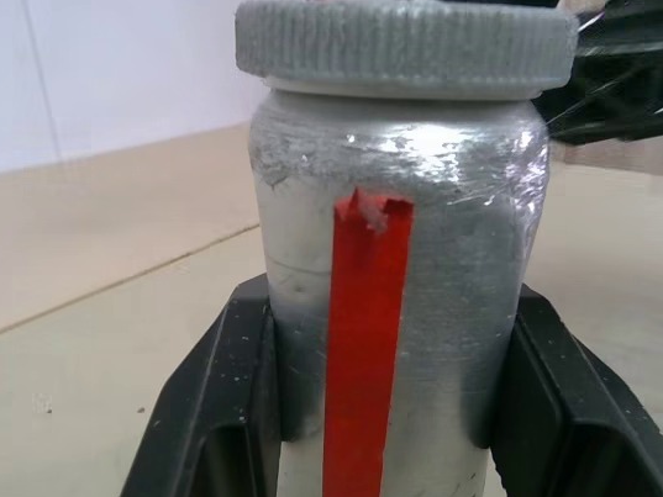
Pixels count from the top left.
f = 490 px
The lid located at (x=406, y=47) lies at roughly 5.5cm from the camera.
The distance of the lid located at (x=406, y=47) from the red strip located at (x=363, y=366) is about 3.9cm.
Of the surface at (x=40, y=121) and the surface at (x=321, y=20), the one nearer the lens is the surface at (x=321, y=20).
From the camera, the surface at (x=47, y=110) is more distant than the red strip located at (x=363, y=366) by 60.2cm.
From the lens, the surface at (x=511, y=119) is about 6.2cm away.
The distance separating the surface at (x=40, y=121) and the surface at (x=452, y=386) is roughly 74.9cm.
